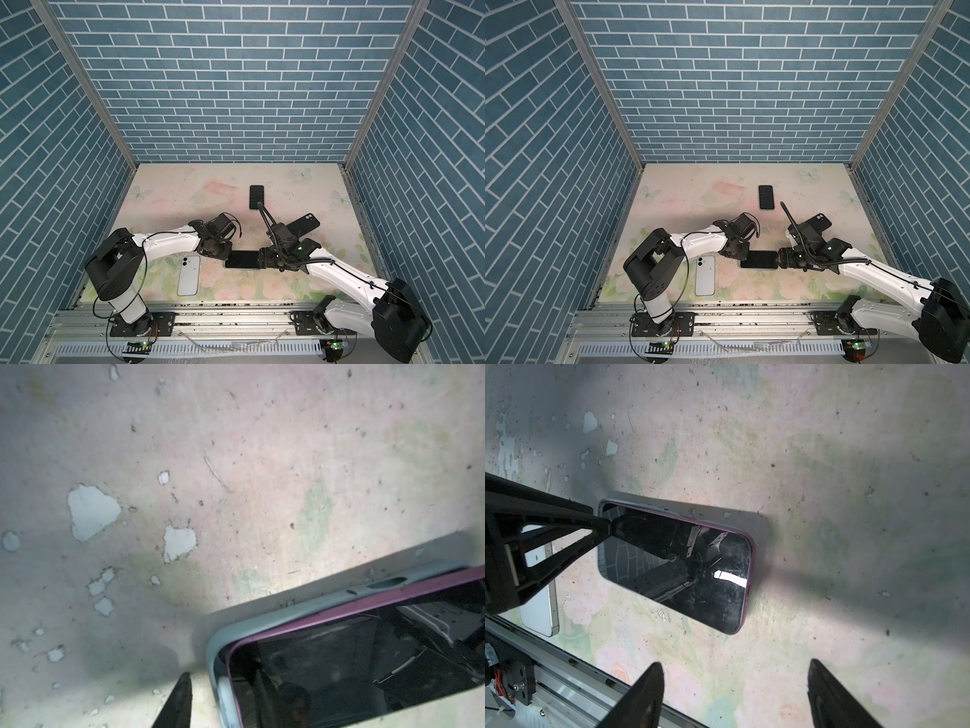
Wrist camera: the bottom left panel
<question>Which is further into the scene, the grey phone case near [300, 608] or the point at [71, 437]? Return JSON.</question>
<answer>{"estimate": "grey phone case near [300, 608]"}</answer>
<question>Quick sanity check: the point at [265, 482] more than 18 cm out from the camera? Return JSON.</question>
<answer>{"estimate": false}</answer>
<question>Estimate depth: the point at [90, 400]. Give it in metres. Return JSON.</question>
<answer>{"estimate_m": 0.071}</answer>
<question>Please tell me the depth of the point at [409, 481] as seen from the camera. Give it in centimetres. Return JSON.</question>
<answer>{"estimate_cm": 11.1}</answer>
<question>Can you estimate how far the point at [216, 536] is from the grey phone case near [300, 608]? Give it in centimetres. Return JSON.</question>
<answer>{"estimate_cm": 5.1}</answer>
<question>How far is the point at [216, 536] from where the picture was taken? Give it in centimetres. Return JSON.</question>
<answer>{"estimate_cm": 9.0}</answer>
